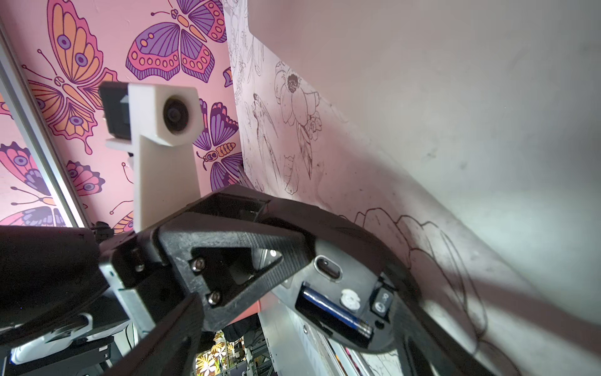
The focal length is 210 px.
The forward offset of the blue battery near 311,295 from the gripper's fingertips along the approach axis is 0.6 in.
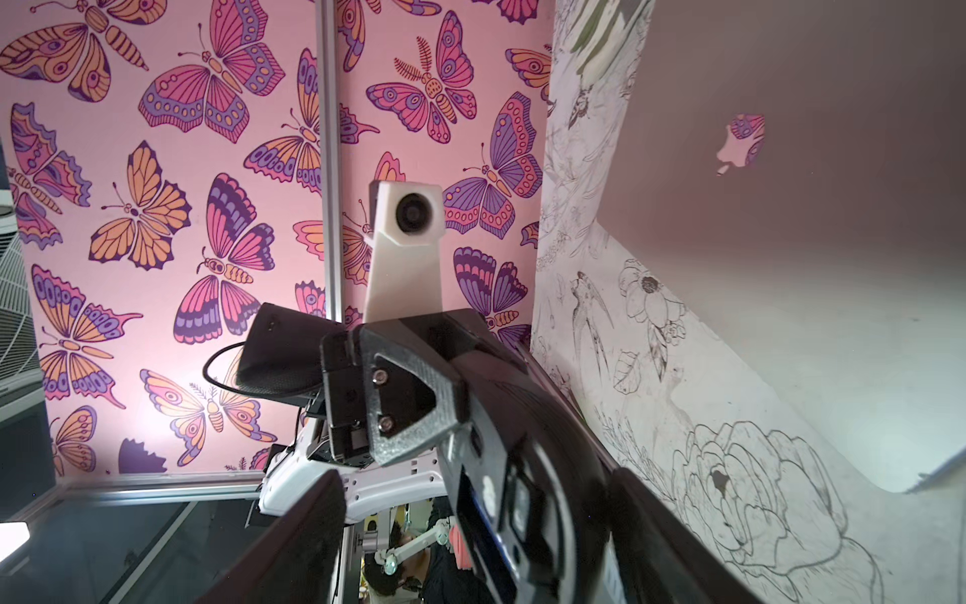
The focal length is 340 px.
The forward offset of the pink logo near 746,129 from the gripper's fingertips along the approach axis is 7.2 in.
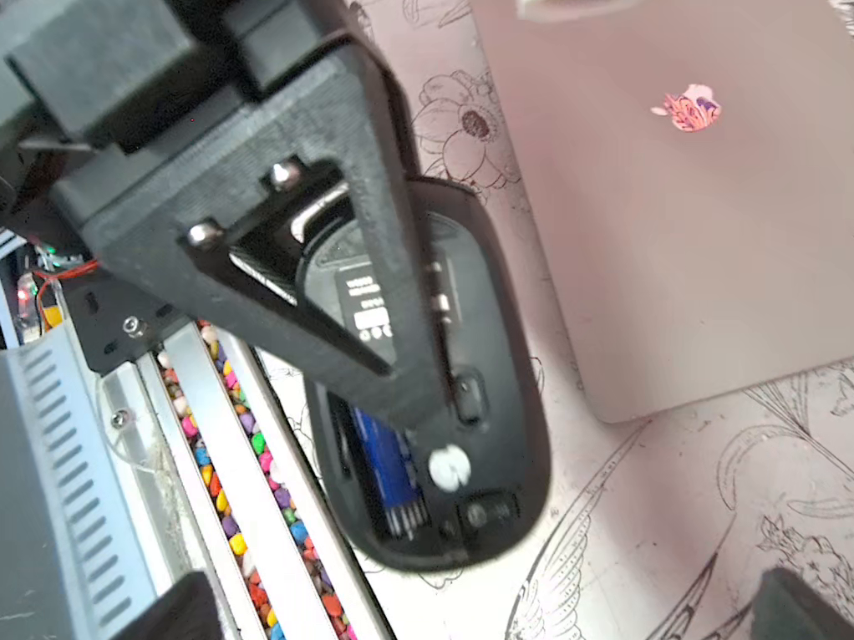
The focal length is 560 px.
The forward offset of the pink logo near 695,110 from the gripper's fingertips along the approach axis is 11.7 in.
